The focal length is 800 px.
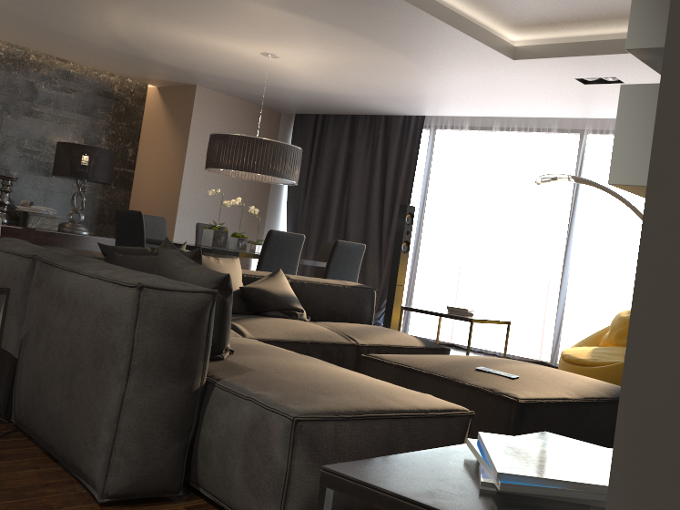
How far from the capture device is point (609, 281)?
7.70m

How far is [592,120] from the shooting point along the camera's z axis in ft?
26.2

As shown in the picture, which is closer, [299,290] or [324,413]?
[324,413]

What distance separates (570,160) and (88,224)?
5435 mm

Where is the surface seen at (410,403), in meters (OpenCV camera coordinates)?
(0.23, 0.48, 2.61)

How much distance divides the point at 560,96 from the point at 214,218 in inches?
175

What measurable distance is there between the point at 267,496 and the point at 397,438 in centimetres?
43

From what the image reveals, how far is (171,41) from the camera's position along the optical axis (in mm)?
7272

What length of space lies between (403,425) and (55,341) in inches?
49.0

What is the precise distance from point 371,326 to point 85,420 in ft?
8.00

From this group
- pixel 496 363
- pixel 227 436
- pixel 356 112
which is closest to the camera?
pixel 227 436

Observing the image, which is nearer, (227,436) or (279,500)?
(279,500)

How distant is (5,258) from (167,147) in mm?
5904

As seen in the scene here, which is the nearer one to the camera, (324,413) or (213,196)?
(324,413)

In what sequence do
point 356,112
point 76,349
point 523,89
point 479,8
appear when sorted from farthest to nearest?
point 356,112
point 523,89
point 479,8
point 76,349

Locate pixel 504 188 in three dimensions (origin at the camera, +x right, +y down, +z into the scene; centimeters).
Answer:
(179, -73, 855)

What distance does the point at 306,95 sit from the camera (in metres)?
8.73

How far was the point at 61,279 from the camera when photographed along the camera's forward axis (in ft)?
10.1

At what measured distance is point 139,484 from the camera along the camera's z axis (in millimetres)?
2553

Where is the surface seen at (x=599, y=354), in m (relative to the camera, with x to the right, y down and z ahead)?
(1.77, 0.69, 5.33)

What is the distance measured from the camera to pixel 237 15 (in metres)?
6.05

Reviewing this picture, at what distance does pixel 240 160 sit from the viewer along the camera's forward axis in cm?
678

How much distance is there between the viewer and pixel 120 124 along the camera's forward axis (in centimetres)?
967
